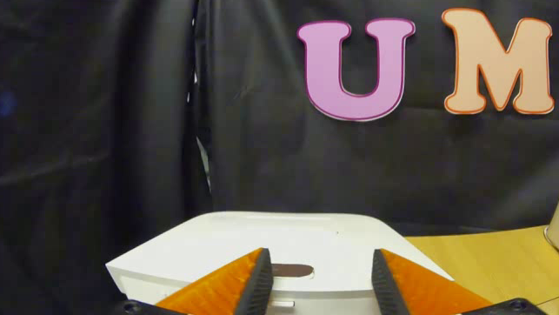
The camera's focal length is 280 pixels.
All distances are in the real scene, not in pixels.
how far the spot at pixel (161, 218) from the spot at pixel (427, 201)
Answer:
Just about 68.5 cm.
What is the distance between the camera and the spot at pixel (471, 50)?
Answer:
I'd say 46.7 cm.
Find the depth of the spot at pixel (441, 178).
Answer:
Close to 57.8 cm.
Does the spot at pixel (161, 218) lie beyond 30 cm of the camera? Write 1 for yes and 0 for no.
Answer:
1
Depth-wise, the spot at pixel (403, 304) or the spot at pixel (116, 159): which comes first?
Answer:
The spot at pixel (403, 304) is nearer the lens.
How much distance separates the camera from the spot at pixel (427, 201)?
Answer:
Around 60.6 cm.
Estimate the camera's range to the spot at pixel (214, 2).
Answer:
It's about 66.7 cm away.
